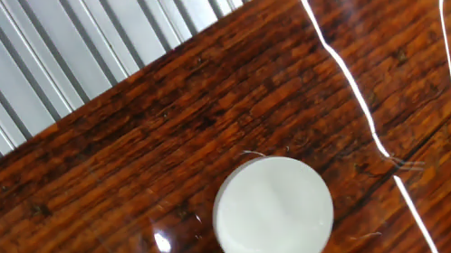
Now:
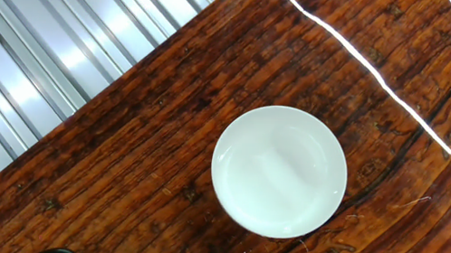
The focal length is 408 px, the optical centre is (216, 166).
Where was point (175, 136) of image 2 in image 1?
[175, 153]
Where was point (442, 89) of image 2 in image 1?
[416, 140]
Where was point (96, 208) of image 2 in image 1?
[87, 218]
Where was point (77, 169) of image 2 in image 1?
[69, 176]
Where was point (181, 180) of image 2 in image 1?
[175, 198]
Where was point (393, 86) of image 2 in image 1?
[379, 131]
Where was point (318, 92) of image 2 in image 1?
[315, 127]
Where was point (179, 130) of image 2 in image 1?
[180, 147]
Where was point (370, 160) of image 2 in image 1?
[343, 196]
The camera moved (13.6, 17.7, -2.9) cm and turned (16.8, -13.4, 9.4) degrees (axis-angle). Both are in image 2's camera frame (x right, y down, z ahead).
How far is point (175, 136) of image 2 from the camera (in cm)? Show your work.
Same point in image 1: (175, 153)
Lens distortion: small
Corrected for the turn = (175, 153) rotated by (-16.8, 13.4, -9.4) degrees = (280, 275)
Disparity in y = 275 − 136 = 139 px
Pixels from centre = 275 − 166 = 109 px
Depth = (focal length × move down − pixels from centre × move ahead) / disparity = (408 × 17.7 − 109 × (-2.9)) / 139 = (7221.6 − (-316.1)) / 139 = 7537.7 / 139 = 54.2 cm
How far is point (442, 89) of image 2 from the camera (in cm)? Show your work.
Same point in image 1: (416, 140)
Lens distortion: small
Corrected for the turn = (416, 140) rotated by (-16.8, 13.4, -9.4) degrees = (558, 219)
Disparity in y = 219 − 89 = 130 px
Pixels from centre = 219 − 166 = 53 px
Depth = (focal length × move down − pixels from centre × move ahead) / disparity = (408 × 17.7 − 53 × (-2.9)) / 130 = (7221.6 − (-153.7)) / 130 = 7375.3 / 130 = 56.7 cm
